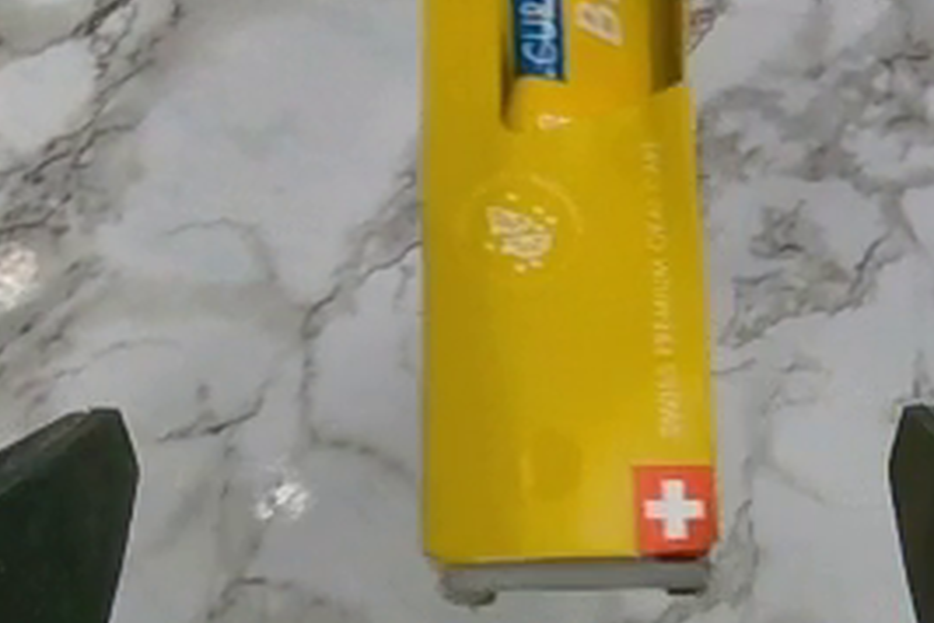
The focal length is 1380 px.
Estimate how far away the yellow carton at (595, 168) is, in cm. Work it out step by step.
True size ≈ 3.5 cm
Edges: (424, 170), (694, 167)
Size in the image = √((694 − 424)² + (170 − 167)²) = 270 px
Depth = focal length × true size ÷ size in the image = 1380 × 3.5 ÷ 270 = 17.9 cm
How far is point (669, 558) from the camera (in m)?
0.157
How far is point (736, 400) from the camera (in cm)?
39.1
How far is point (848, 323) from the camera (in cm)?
43.0
